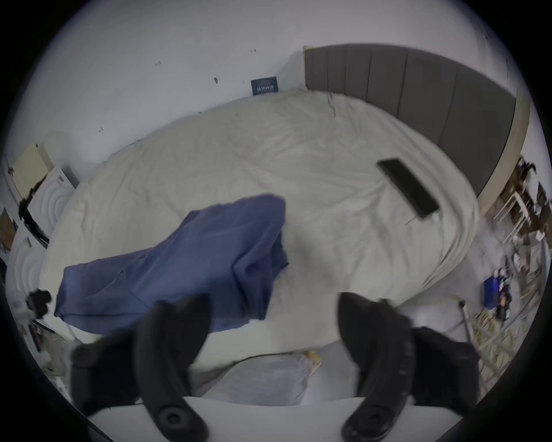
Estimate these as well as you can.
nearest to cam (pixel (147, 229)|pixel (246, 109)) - Pixel (147, 229)
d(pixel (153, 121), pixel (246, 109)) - 77.3 centimeters
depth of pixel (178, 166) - 37.4 centimeters
